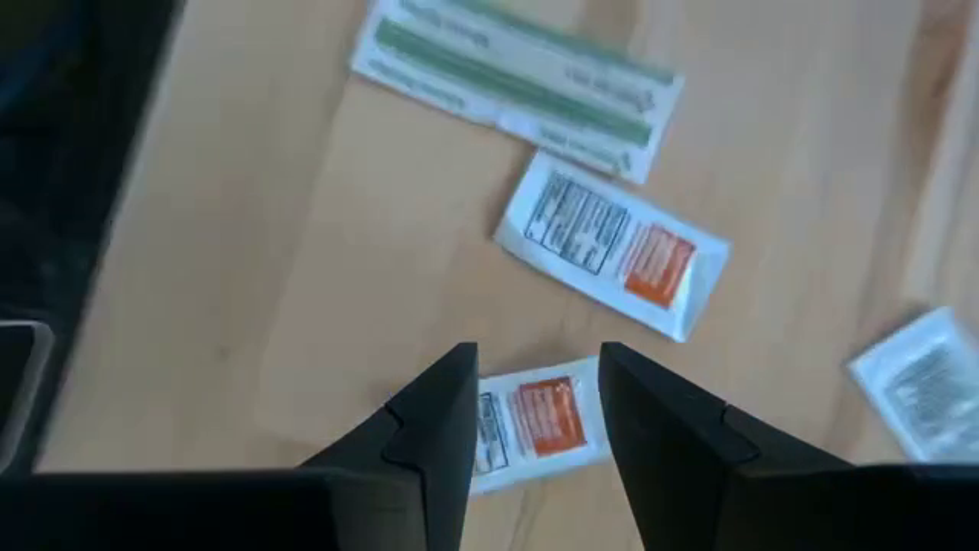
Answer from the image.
The arm brings its fingertips to the green strip located at x=510, y=81 by translating the gripper 0.008 meters to the left, 0.058 meters up and 0.051 meters forward.
